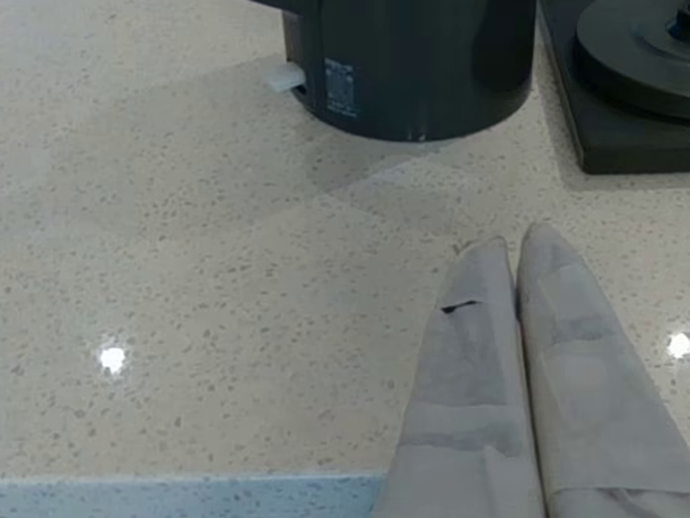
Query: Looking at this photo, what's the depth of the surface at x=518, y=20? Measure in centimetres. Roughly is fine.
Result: 43cm, roughly.
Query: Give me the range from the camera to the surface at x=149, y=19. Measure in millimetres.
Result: Close to 589mm.
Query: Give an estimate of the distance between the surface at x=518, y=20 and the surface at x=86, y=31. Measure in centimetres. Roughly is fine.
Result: Somewhere around 30cm.
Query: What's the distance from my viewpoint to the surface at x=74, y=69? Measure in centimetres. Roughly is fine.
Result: Looks like 54cm.
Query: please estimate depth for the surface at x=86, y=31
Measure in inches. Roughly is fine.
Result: Looks like 23in.
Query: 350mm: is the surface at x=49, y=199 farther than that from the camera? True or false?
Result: True.
